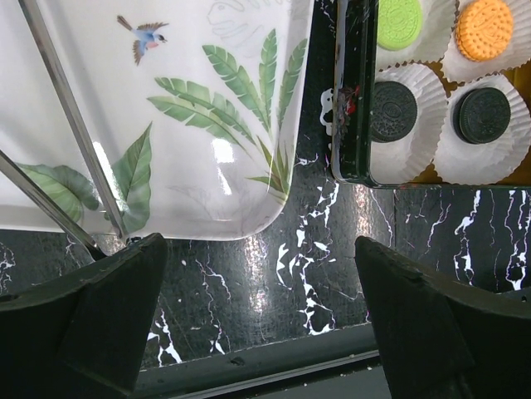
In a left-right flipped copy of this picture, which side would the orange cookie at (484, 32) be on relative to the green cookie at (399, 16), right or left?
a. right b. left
b

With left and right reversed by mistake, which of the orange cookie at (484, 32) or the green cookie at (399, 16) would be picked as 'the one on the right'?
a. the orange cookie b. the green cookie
b

